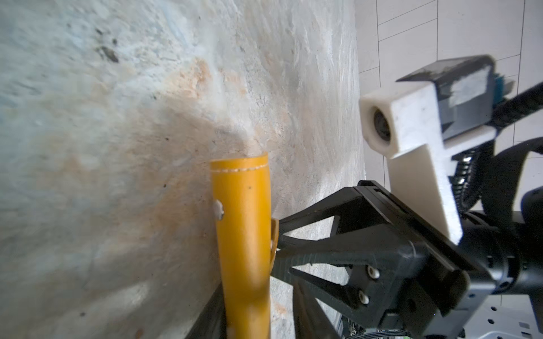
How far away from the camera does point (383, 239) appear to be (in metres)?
0.105

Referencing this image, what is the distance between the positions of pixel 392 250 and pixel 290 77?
0.173m

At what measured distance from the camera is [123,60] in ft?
0.259

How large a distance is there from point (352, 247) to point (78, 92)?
0.140m

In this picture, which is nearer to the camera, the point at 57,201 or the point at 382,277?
the point at 57,201

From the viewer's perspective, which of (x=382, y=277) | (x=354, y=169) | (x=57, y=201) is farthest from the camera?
(x=354, y=169)

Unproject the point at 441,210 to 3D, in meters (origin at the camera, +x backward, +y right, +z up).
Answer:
(-0.101, 0.097, -0.015)

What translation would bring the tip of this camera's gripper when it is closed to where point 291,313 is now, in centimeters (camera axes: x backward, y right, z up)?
(-9.7, 3.1, -7.4)

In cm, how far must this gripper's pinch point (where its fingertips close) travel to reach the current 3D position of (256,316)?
2.2

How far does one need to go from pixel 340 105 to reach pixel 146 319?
395 millimetres

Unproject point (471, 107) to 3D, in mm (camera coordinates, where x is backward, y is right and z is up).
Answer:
(-83, 92, 30)

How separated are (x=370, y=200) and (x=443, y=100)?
7.1 cm

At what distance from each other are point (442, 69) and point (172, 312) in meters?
0.165

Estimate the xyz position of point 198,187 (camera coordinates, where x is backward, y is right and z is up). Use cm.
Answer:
(-10.7, -3.5, -0.3)

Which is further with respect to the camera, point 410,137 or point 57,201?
point 410,137

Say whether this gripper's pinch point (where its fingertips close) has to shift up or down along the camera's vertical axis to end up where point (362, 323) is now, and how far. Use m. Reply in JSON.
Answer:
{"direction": "down", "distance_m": 0.038}

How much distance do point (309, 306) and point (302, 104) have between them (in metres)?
0.198

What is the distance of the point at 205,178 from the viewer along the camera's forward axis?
110 millimetres

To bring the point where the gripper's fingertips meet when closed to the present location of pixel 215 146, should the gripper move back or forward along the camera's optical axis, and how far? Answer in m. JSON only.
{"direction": "forward", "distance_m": 0.023}

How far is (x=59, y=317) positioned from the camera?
6.2 centimetres

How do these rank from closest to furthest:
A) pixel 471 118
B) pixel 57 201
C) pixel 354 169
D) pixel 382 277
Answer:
pixel 57 201, pixel 471 118, pixel 382 277, pixel 354 169

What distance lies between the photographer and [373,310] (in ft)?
0.394

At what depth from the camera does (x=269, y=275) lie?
0.251ft

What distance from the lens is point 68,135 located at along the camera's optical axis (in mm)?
66

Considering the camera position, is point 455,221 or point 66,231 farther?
point 455,221

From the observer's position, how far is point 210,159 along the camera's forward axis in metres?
0.114

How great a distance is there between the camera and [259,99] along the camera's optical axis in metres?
0.154
